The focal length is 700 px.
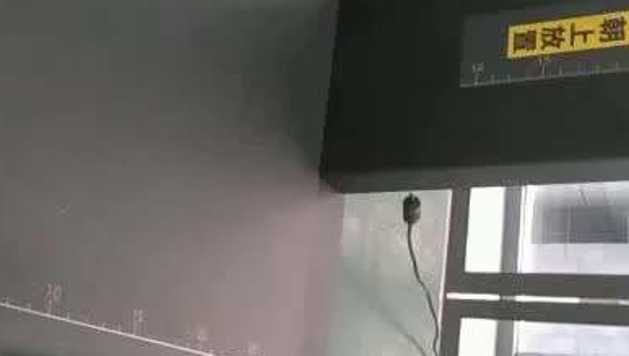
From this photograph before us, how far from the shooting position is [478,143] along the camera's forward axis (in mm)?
418

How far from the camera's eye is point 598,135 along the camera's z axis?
0.390m

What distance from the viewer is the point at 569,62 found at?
1.351 ft

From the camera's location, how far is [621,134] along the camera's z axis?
38.5 centimetres
